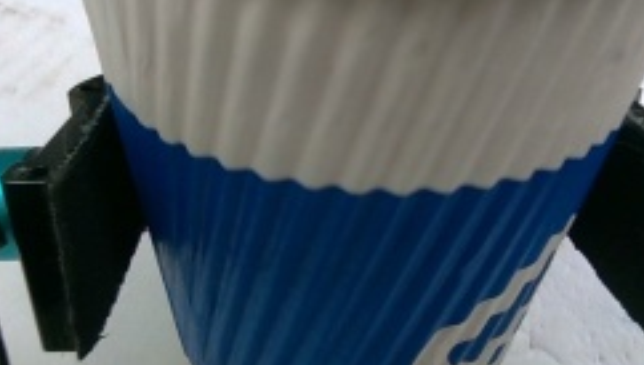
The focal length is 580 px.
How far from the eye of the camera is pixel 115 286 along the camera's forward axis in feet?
0.296

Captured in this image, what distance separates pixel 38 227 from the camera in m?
0.071

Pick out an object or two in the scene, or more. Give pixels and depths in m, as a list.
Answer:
- cup [376,219]: 0.061 m

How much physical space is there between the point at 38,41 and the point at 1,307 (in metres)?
0.105

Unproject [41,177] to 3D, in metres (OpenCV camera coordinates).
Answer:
(-0.035, -0.001, 0.071)

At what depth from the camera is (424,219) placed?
0.202 feet

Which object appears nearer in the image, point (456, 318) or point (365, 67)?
point (365, 67)

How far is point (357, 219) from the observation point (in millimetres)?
62

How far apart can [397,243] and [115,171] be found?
45mm

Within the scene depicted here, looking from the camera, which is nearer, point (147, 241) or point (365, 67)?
point (365, 67)

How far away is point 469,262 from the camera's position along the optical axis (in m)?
0.067

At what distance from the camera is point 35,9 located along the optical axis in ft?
0.696

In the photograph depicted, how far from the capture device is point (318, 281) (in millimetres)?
68

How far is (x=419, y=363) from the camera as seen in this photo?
7.7 centimetres

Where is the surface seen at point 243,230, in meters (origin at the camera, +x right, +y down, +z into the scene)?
(-0.009, 0.005, 0.066)

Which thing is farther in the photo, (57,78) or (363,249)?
(57,78)
